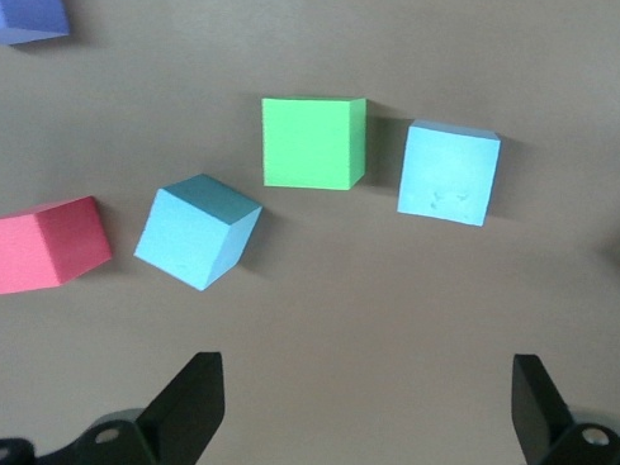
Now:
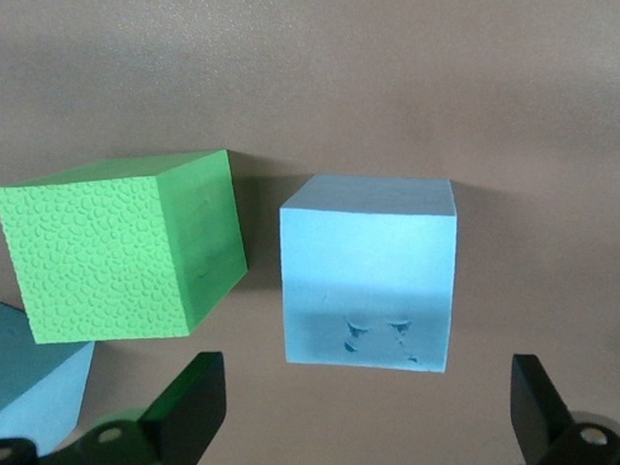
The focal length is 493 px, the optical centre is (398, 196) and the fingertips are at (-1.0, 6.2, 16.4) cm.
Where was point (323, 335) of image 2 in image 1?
[420, 198]
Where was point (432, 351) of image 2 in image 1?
[477, 213]
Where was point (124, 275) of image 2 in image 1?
[322, 152]
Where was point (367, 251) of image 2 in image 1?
[451, 154]
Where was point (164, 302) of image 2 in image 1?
[340, 169]
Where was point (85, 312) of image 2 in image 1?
[296, 170]
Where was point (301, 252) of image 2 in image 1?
[415, 151]
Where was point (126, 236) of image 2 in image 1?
[327, 131]
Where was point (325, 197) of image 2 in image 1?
[429, 125]
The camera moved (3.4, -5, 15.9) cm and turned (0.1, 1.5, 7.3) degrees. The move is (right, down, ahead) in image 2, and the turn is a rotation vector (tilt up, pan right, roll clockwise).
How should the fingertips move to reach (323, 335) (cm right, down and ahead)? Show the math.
Same point in image 1: (420, 198)
Lens distortion: small
Without the rotation = (420, 198) rotated by (-0.1, -1.5, -7.3) degrees = (407, 197)
Disparity in y = 197 - 335 = -138 px
Pixels from centre = 197 - 196 = 1 px
Depth = (focal length * move down - pixels from centre * move ahead) / disparity = (493 * (-5) - 1 * 15.9) / (-138) = (-2465 - 15.9) / (-138) = -2480.9 / (-138) = 18.0 cm
Right of the camera = (x - centre x) * depth / focal length = (323 - 398) * 18.0 / 493 = -2.7 cm
Down from the camera = (y - centre y) * depth / focal length = (335 - 196) * 18.0 / 493 = 5.1 cm
From the fingertips = (right, down, depth) - fingertips = (-2.7, 5.1, 18.0) - (-1.0, 6.2, 16.4) = (-1.7, -1.1, 1.6) cm
Between the fingers? no
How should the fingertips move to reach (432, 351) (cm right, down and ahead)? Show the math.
Same point in image 1: (477, 213)
Lens distortion: small
Without the rotation = (477, 213) rotated by (-0.1, -1.5, -7.3) degrees = (465, 204)
Disparity in y = 204 - 351 = -147 px
Pixels from centre = 204 - 196 = 8 px
Depth = (focal length * move down - pixels from centre * move ahead) / disparity = (493 * (-5) - 8 * 15.9) / (-147) = (-2465 - 127.2) / (-147) = -2592.2 / (-147) = 17.6 cm
Right of the camera = (x - centre x) * depth / focal length = (432 - 398) * 17.6 / 493 = 1.2 cm
Down from the camera = (y - centre y) * depth / focal length = (351 - 196) * 17.6 / 493 = 5.5 cm
From the fingertips = (right, down, depth) - fingertips = (1.2, 5.5, 17.6) - (-1.0, 6.2, 16.4) = (2.2, -0.7, 1.2) cm
Between the fingers? maybe
